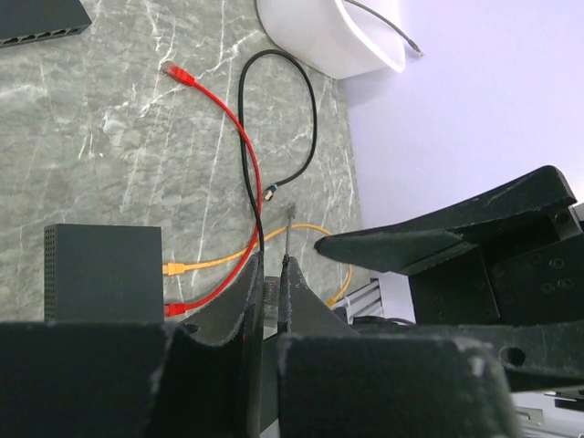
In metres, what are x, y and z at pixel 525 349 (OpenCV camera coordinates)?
(0.093, 0.050, 0.139)

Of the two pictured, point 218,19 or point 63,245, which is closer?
point 63,245

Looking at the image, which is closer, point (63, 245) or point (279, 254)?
point (63, 245)

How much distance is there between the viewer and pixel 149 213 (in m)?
0.387

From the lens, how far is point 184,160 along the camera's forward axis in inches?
17.07

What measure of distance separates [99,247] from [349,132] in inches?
24.96

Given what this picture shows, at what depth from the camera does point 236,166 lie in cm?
50.8

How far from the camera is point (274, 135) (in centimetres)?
58.7

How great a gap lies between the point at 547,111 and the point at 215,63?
1.925 feet

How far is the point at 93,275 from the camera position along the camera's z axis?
30.9 cm

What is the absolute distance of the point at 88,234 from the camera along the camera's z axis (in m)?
0.309

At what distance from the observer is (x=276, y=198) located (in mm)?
576

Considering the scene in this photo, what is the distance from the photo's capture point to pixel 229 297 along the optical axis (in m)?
0.096

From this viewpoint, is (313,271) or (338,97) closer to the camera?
(313,271)

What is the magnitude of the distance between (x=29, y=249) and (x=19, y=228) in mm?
19

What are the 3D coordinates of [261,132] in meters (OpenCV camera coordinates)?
(-0.046, -0.139, 0.561)

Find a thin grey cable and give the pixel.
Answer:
[287, 233]

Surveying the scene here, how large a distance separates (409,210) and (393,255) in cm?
64.5
